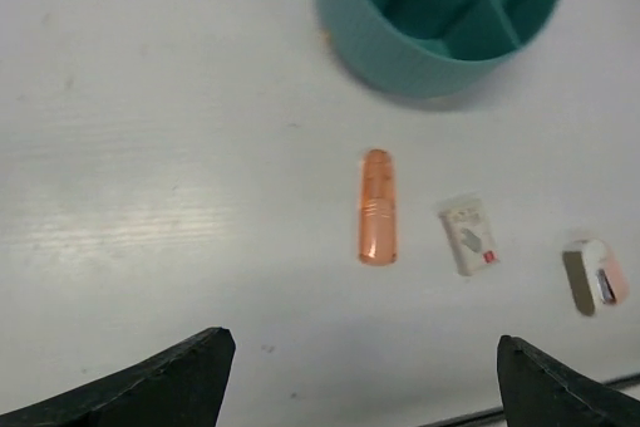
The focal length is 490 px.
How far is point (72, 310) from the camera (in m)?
0.316
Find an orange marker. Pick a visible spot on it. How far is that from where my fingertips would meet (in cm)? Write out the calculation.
Where the fingertips would meet: at (361, 343), depth ≈ 14.9 cm
Orange marker: at (378, 207), depth ≈ 36.3 cm
Ahead = object depth - fingertip depth = 36.3 - 14.9 = 21.4 cm
Right of the fingertips ≈ 0.4 cm
Down from the fingertips ≈ -7.6 cm
Total distance = √(ahead² + right² + down²) = √(21.4² + 0.4² + (-7.6)²) = 22.7 cm
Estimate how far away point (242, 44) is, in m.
0.339
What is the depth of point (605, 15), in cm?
42.9
